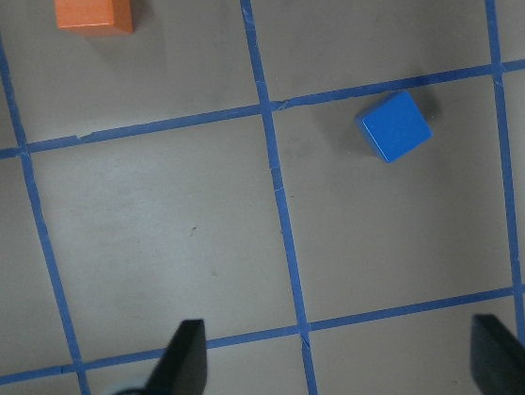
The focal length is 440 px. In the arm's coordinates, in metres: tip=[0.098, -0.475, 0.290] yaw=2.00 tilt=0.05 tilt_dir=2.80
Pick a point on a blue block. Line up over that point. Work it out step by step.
Blue block: at (393, 126)
Going straight down, the gripper lands at: (305, 203)
Gap right in the image ≈ 0.080 m
Gap up in the image ≈ 0.076 m
Image right, in the arm's axes = (cos(yaw), sin(yaw)) = (cos(2.00), sin(2.00)) = (-0.416, 0.909)
Image up, in the arm's axes = (-sin(yaw), cos(yaw)) = (-0.909, -0.416)
Move = gap right · image right + gap up · image up = 0.080 · (-0.416, 0.909) + 0.076 · (-0.909, -0.416) = (-0.102, 0.041) m
Target = tip + move = (0.098, -0.475) + (-0.102, 0.041) = (-0.004, -0.434) m
Length of the move = √((-0.102)² + 0.041²) = 0.110 m
Lined up before the move (within 0.02 m)? 0.110 ≥ 0.02, so no
